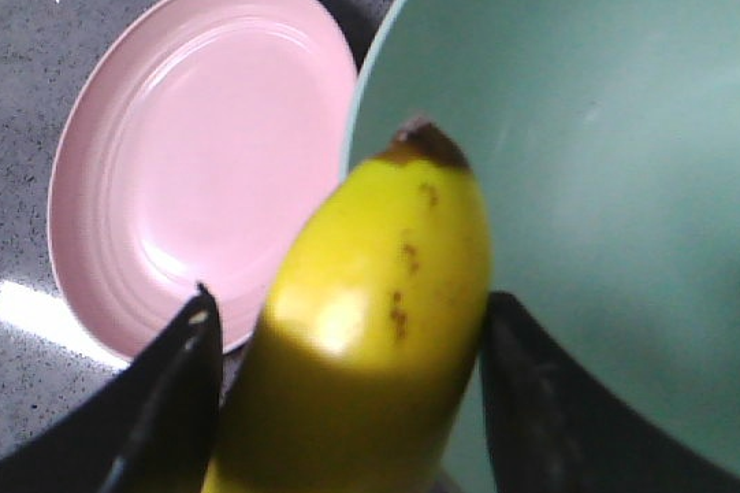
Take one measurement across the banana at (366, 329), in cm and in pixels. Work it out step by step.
Real span ≈ 3.5 cm
Edges: (267, 296), (472, 365)
Apparent span = √((472 - 267)² + (365 - 296)²) = 216 px
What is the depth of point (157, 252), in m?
0.340
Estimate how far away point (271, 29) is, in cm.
33.3
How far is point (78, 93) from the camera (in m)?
0.414
